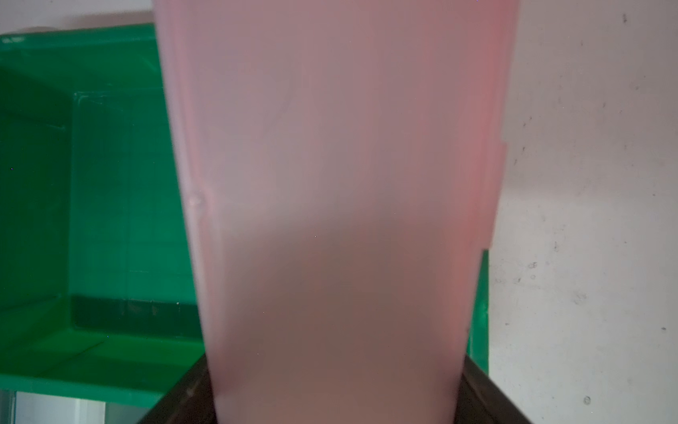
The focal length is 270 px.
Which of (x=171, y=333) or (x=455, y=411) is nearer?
(x=455, y=411)

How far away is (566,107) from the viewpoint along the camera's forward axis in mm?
210

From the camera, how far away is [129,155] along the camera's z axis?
25.6 cm

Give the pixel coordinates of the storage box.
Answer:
(20, 221)

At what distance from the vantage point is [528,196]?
0.694 feet

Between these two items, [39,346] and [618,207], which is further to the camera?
[39,346]

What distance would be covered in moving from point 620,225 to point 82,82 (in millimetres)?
470

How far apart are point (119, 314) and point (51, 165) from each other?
0.142 meters

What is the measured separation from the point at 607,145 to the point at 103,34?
0.388 m

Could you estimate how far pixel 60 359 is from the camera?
21.6 cm

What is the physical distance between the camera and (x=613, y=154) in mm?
205

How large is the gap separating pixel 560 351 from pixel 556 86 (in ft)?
0.644

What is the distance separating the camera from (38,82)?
0.242 m

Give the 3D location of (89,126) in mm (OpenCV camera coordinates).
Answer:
(-239, -77, 262)

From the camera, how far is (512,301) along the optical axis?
0.693ft

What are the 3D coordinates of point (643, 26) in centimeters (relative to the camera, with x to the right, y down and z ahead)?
(23.7, -13.5, 20.4)

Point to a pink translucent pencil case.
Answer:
[333, 159]

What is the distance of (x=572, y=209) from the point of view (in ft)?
0.680

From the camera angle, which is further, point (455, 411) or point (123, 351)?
point (123, 351)
